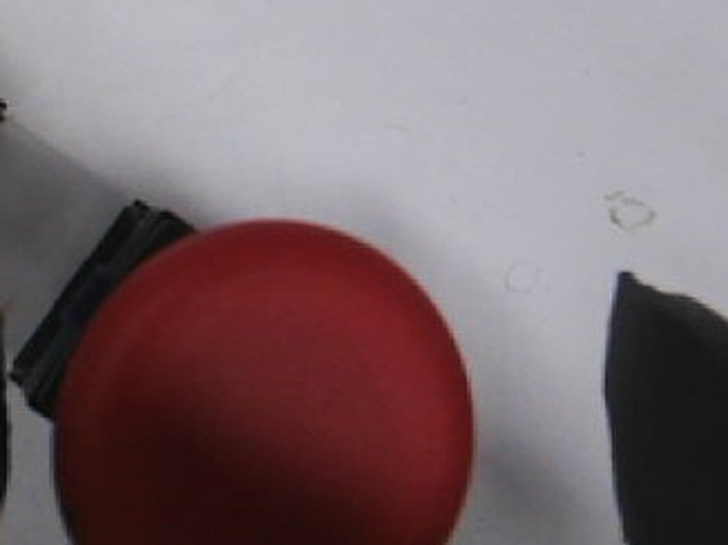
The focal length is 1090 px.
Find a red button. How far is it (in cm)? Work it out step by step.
Pixel: (266, 412)
Endpoints: (56, 441), (472, 441)
Size in pixels = 472 - 56 = 416 px
True size ~ 3.8 cm
Distance from the camera = focal length * true size / size in pixels = 1090 * 3.8 / 416 = 10.0 cm
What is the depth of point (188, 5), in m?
0.18
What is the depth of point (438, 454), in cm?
10.1
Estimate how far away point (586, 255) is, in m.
0.19
